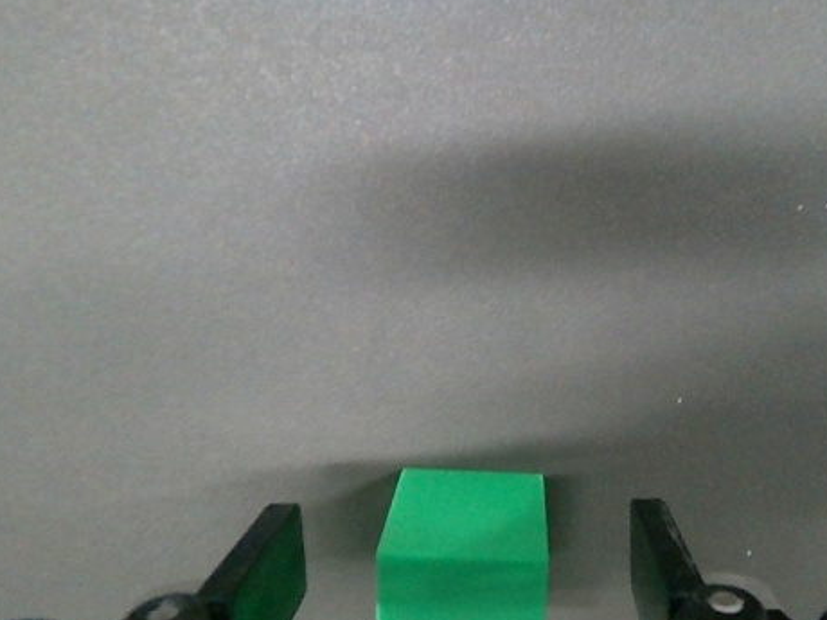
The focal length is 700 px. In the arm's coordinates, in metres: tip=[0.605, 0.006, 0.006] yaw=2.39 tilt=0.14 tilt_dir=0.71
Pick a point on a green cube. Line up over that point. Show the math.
Green cube: at (466, 606)
Spot straight below the gripper: (468, 558)
Offset right in the picture ≈ 0.002 m
Offset up in the picture ≈ 0.004 m
Picture right, in the arm's axes = (cos(yaw), sin(yaw)) = (cos(2.39), sin(2.39)) = (-0.731, 0.683)
Picture up, in the arm's axes = (-sin(yaw), cos(yaw)) = (-0.683, -0.731)
Move = offset right × picture right + offset up × picture up = 0.002 × (-0.731, 0.683) + 0.004 × (-0.683, -0.731) = (-0.004, -0.002) m
New position = tip + move = (0.605, 0.006) + (-0.004, -0.002) = (0.601, 0.004) m
Distance to move = √((-0.004)² + (-0.002)²) = 0.004 m
Already lined up (within 0.02 m)? 0.004 < 0.02, so yes
